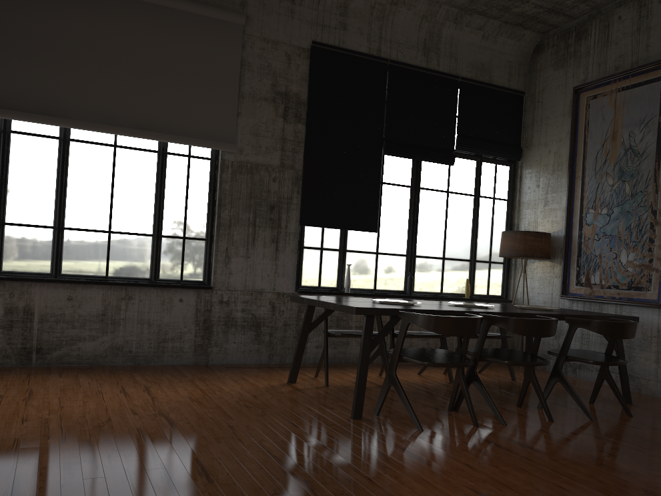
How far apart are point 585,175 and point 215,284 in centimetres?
540

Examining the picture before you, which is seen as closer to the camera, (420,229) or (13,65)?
(13,65)

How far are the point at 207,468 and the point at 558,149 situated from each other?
7395mm

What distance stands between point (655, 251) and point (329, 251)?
419 centimetres

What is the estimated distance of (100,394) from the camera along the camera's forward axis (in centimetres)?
553

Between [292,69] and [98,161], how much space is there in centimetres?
281

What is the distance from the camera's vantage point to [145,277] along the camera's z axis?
730 centimetres

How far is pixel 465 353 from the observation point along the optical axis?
5.56 m

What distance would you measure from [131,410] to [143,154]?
3.45 m

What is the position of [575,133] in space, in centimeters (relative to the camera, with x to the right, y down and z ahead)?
(361, -167, 876)

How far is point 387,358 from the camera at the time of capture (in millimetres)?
7047

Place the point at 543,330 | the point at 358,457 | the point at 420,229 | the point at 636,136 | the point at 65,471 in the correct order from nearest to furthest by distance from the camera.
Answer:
the point at 65,471, the point at 358,457, the point at 543,330, the point at 636,136, the point at 420,229

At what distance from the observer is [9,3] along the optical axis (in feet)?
21.5

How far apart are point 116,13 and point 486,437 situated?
6158 millimetres

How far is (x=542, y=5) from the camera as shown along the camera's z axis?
8.57 meters

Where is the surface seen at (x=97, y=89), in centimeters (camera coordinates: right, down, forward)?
(-272, -184, 696)

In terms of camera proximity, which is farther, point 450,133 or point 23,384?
point 450,133

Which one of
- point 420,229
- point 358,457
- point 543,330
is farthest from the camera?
point 420,229

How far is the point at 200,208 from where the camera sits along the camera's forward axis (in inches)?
299

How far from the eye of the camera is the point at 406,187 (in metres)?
8.90

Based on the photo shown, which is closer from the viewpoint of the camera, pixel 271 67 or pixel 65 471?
pixel 65 471

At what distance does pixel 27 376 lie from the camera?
6.15 m

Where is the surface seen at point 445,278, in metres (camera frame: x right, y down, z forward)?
(1.79, 0.48, 9.21)
